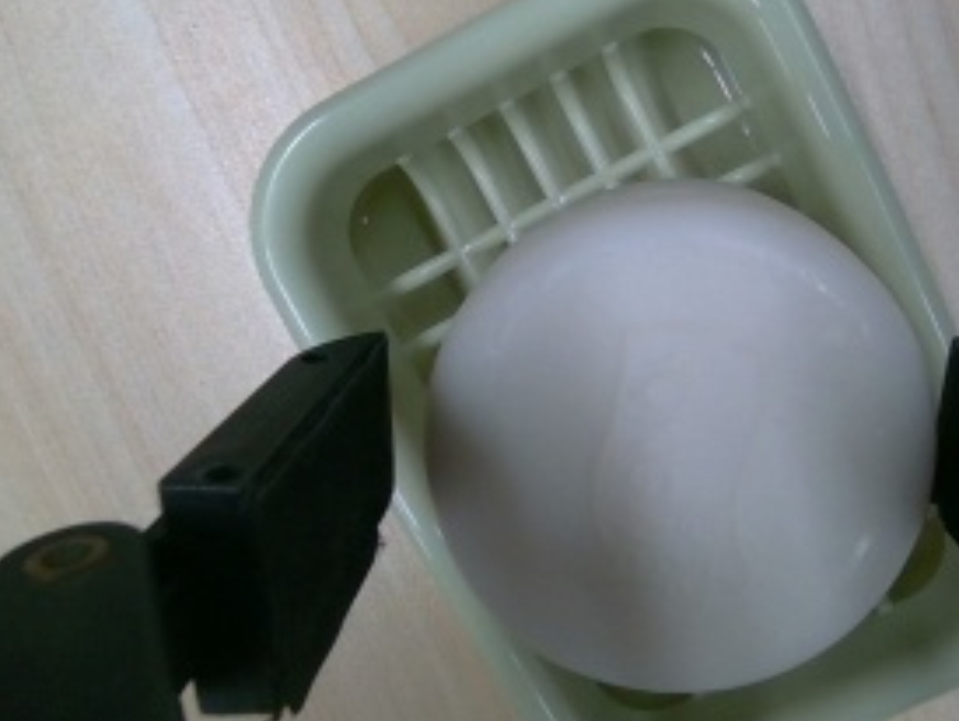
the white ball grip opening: 52 mm
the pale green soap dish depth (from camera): 117 mm
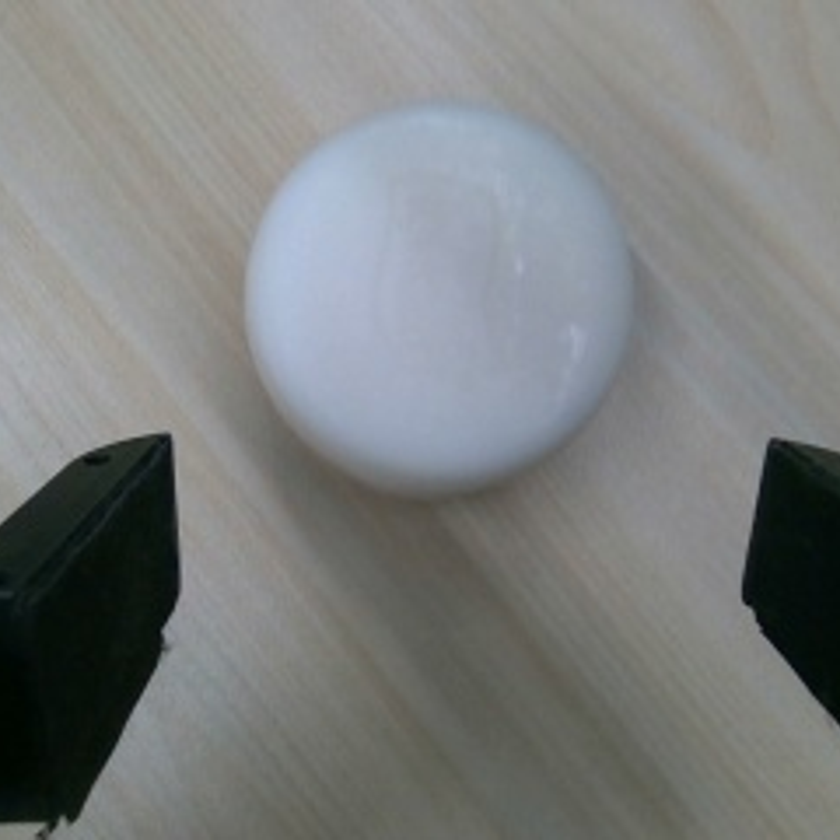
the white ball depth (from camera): 119 mm
